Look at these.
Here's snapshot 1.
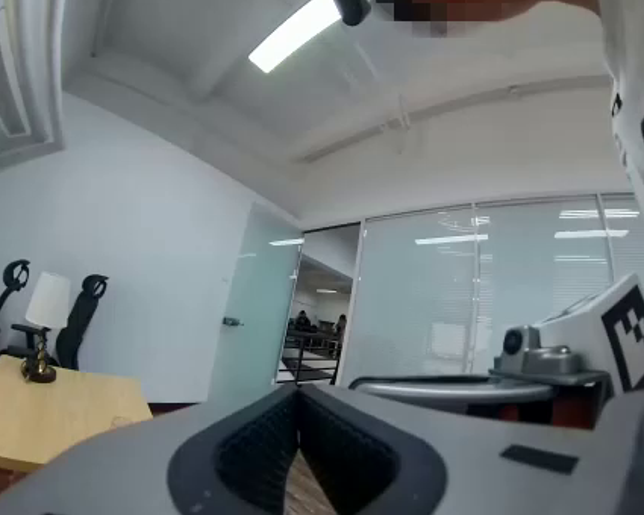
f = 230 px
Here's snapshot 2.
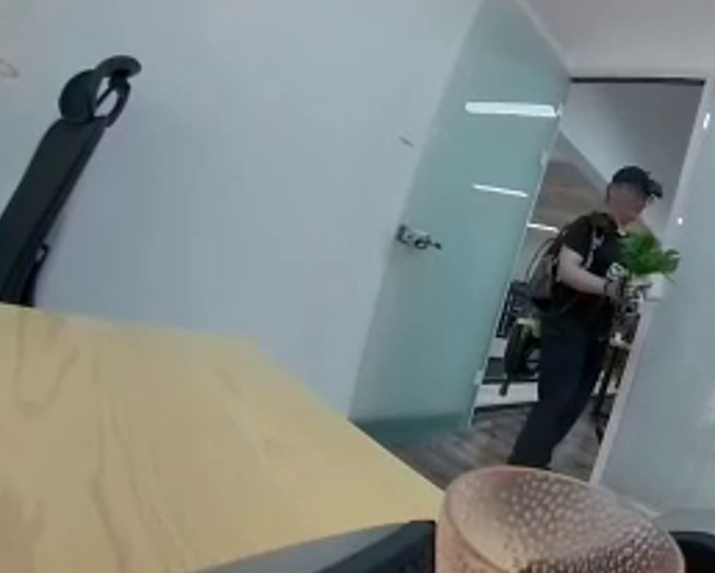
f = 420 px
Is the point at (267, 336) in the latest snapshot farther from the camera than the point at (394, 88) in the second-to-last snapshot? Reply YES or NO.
NO
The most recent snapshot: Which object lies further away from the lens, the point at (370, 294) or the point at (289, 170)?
point at (370, 294)
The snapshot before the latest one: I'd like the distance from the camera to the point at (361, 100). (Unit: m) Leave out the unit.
2.27
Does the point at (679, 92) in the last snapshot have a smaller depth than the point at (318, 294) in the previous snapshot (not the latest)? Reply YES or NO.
YES
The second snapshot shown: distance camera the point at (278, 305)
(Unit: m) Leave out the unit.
1.69
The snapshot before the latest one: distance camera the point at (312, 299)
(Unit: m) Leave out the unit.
3.10
